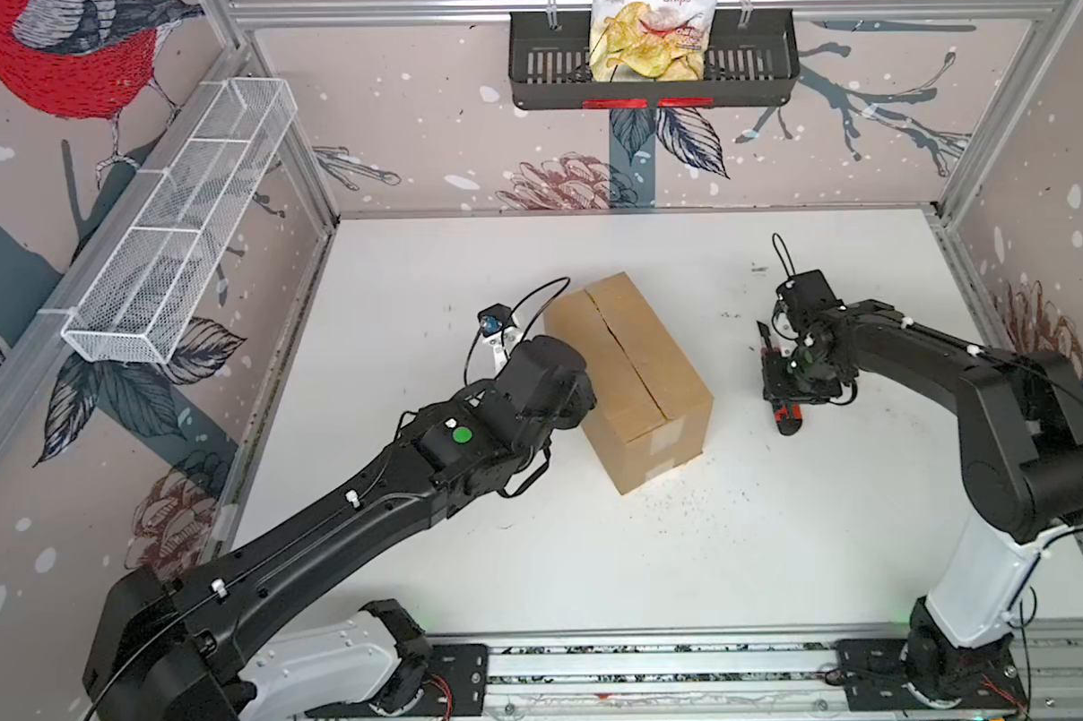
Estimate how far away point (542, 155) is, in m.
1.187
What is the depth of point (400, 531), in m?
0.493
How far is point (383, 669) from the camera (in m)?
0.615
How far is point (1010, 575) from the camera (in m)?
0.562
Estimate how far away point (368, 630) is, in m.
0.626
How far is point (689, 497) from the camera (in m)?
0.887
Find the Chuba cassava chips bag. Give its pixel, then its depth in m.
(638, 38), 0.890 m
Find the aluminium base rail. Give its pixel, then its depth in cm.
(670, 681), 75.6 cm
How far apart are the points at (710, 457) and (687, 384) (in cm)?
16.3
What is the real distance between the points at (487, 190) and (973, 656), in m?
0.997
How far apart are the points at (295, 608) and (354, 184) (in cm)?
91.3
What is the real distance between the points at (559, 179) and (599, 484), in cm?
57.9
